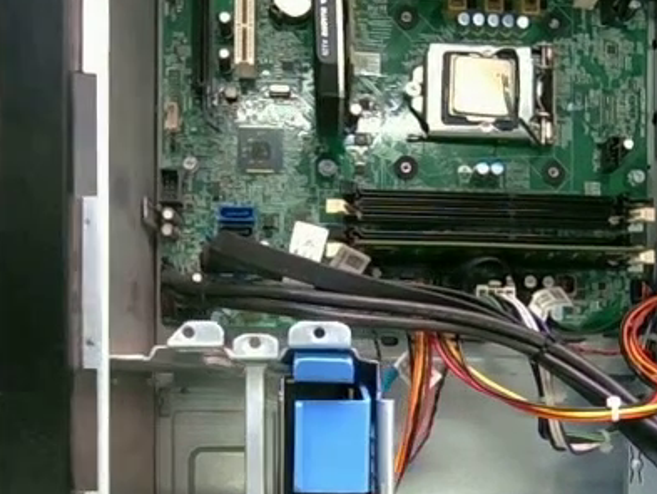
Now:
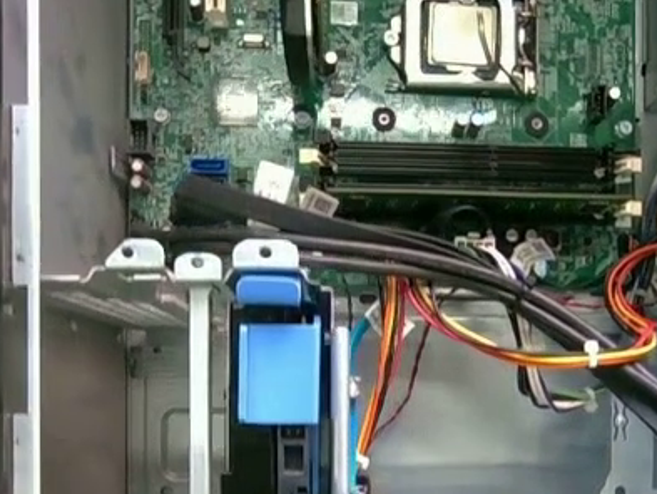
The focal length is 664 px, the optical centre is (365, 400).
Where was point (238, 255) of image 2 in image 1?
[293, 335]
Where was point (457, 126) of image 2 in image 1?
[477, 174]
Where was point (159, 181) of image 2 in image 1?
[188, 227]
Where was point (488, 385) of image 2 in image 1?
[505, 423]
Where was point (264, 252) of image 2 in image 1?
[318, 332]
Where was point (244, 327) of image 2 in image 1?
[300, 403]
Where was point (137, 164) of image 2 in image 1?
[168, 213]
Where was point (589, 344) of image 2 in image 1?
[611, 399]
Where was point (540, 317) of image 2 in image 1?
[563, 369]
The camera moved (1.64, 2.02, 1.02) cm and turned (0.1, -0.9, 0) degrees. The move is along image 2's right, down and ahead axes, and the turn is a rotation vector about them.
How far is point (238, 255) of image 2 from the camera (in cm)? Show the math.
In image 1: (293, 335)
Lens distortion: small
With the camera's turn undone = (293, 335) rotated by (-0.1, 0.9, 0) degrees = (304, 336)
Shift in y = 336 − 255 = 81 px
Pixels from centre = 336 − 400 = -64 px
Depth = (focal length × move down − pixels from centre × move ahead) ÷ shift = (664 × 2.02 − (-64) × 1.02) ÷ 81 = (1341.28 − (-65.28)) ÷ 81 = 1406.56 ÷ 81 = 17.4 cm
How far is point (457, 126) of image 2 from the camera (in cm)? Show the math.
In image 1: (477, 174)
Lens distortion: small
With the camera's turn undone = (477, 174) rotated by (-0.1, 0.9, 0) degrees = (488, 175)
Shift in y = 175 − 126 = 49 px
Pixels from centre = 175 − 400 = -225 px
Depth = (focal length × move down − pixels from centre × move ahead) ÷ shift = (664 × 2.02 − (-225) × 1.02) ÷ 49 = (1341.28 − (-229.5)) ÷ 49 = 1570.78 ÷ 49 = 32.1 cm
